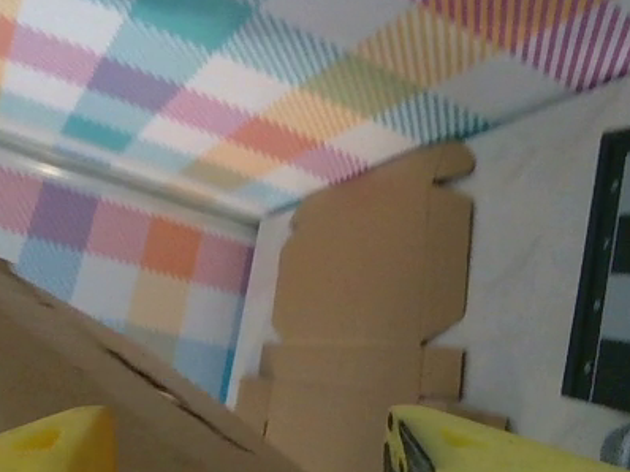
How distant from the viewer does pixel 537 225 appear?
0.527m

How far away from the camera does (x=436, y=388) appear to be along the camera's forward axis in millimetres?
568

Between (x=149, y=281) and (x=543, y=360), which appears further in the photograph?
(x=149, y=281)

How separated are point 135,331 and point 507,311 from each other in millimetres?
589

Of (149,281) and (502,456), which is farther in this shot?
(149,281)

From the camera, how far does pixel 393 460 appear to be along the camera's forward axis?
0.300ft

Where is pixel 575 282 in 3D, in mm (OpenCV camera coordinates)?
(189, 33, 483)

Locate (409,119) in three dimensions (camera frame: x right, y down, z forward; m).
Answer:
(0.092, -0.116, 0.628)

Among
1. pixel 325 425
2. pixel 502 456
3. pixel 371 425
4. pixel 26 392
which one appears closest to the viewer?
pixel 502 456

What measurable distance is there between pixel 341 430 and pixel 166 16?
17.58 inches

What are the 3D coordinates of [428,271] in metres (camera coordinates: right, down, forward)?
(0.107, 0.034, 0.619)

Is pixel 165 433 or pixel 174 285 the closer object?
pixel 165 433

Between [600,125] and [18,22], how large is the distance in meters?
0.517

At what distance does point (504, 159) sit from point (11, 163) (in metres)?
0.671

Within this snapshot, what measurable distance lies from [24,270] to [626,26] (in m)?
0.772

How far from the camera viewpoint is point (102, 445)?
85 millimetres

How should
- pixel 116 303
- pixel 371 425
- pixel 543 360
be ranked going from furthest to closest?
pixel 116 303 → pixel 371 425 → pixel 543 360

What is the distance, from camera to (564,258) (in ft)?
1.629

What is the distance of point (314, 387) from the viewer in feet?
2.396

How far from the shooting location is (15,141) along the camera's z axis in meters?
0.843

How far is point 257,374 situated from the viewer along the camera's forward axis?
0.860m

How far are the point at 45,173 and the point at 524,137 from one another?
0.661 m

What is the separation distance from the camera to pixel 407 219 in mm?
668
